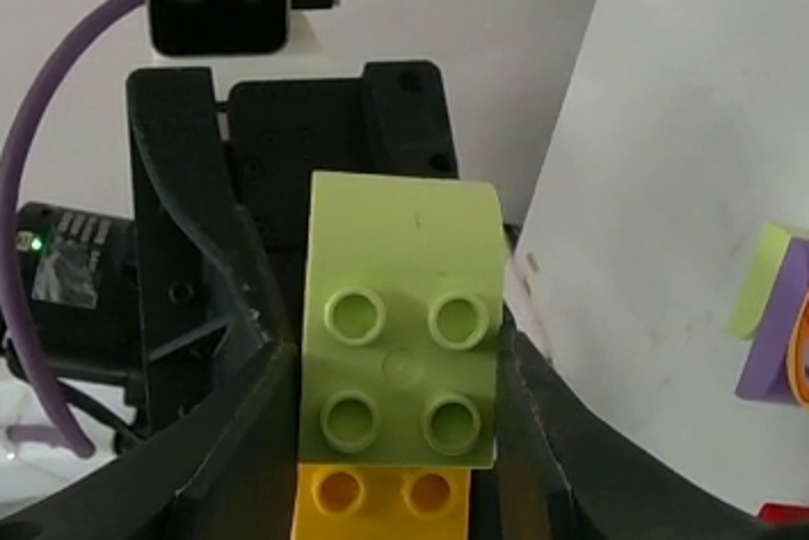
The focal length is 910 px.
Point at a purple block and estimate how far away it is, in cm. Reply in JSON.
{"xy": [764, 371], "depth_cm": 31.9}
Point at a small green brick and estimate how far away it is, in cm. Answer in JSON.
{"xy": [405, 273], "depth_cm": 14.8}
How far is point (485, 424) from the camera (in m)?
0.147
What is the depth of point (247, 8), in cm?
26.9
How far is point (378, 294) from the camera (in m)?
0.146
